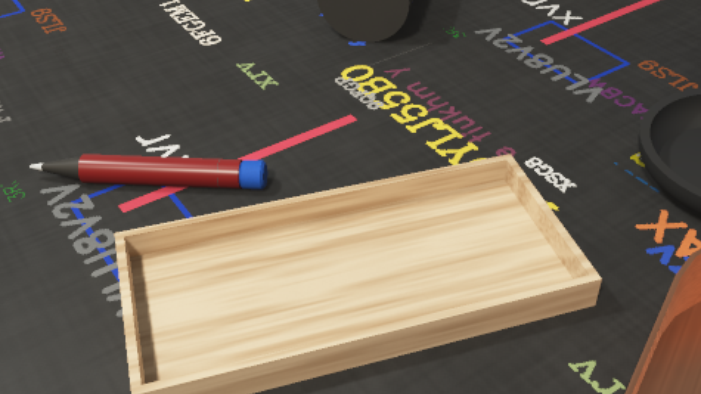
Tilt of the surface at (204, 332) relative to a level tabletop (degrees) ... 0
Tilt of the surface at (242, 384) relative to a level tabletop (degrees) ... 90
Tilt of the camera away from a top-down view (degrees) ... 50
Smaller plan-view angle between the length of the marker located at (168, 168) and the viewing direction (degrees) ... 84
